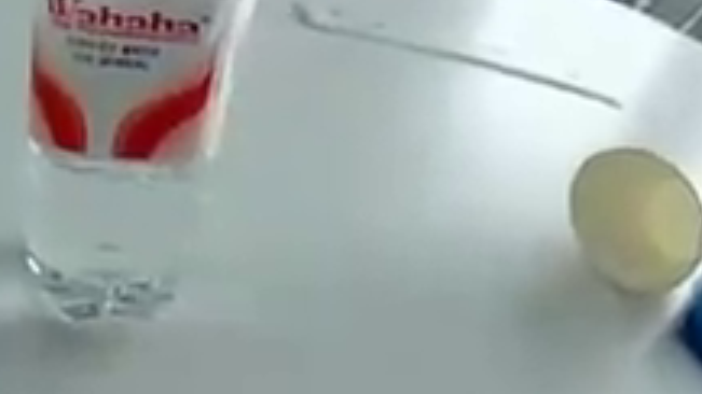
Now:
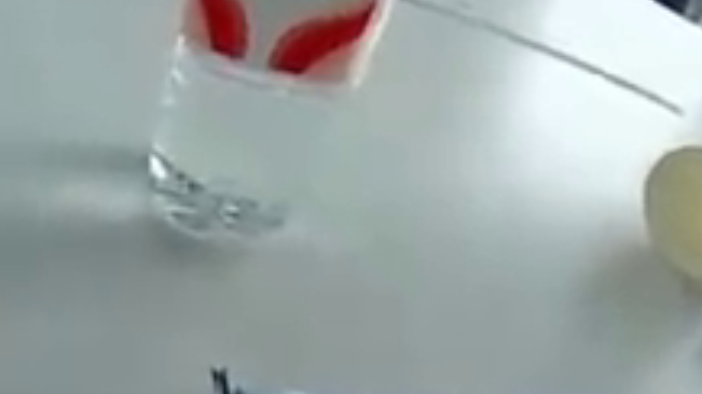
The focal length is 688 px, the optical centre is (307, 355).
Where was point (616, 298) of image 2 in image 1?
[543, 322]
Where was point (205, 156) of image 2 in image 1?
[70, 251]
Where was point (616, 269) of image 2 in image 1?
[543, 288]
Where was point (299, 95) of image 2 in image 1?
[153, 177]
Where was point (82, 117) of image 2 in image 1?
out of view
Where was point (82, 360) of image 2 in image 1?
out of view
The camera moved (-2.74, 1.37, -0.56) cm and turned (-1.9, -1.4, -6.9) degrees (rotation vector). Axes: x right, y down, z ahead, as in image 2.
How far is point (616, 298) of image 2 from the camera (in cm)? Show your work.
In image 1: (543, 322)
Lens distortion: too large to triangulate
Depth ≈ 27.3 cm
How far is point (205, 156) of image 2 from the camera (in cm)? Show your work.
In image 1: (70, 251)
Lens distortion: too large to triangulate
Depth ≈ 19.0 cm
